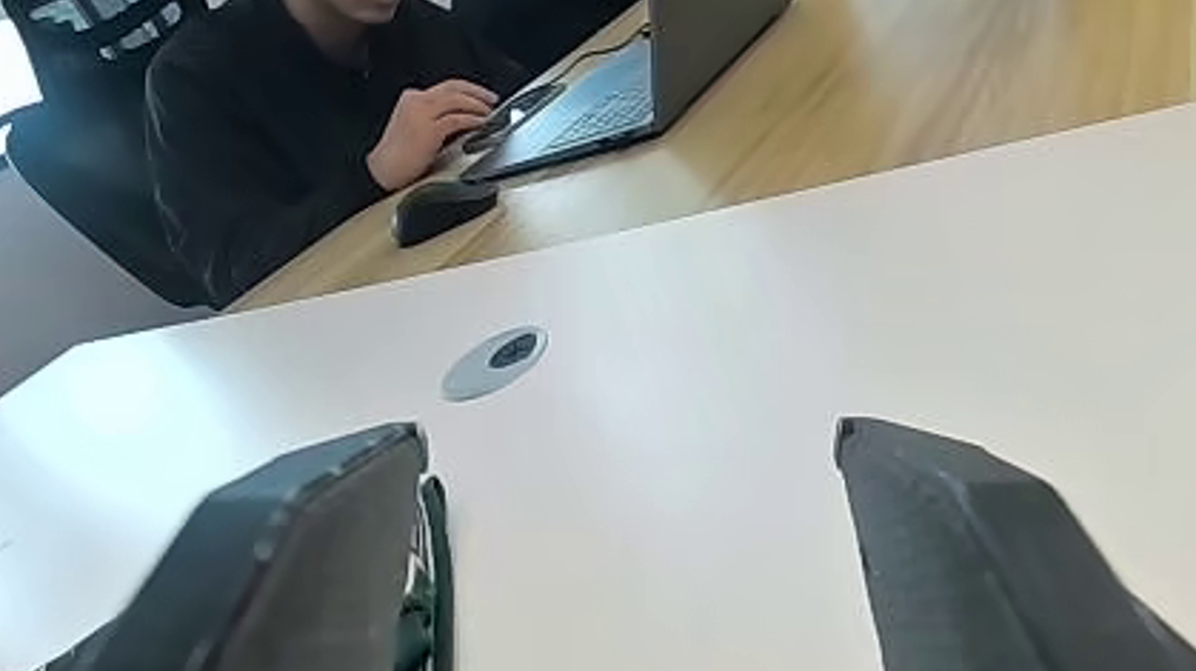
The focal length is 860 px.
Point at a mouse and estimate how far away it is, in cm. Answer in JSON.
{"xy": [435, 209], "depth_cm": 73.1}
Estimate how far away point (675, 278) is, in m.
0.427
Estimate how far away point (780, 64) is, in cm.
68.2
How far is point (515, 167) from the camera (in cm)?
78.7
